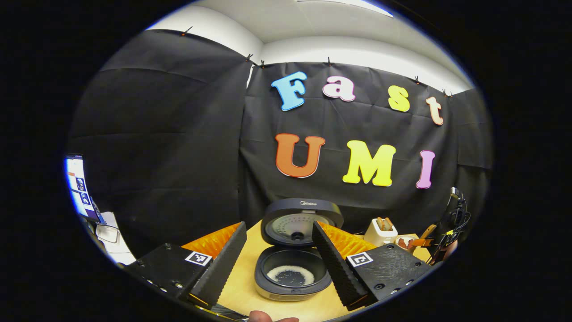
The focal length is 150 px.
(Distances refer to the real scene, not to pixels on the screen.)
- the point at (244, 97) to the point at (284, 89) dist: 312 mm
- the point at (254, 164) to the point at (350, 174) dist: 655 mm
- the point at (275, 152) to the point at (258, 186) dist: 298 mm
- distant one of the point at (350, 174), the point at (244, 97): the point at (244, 97)
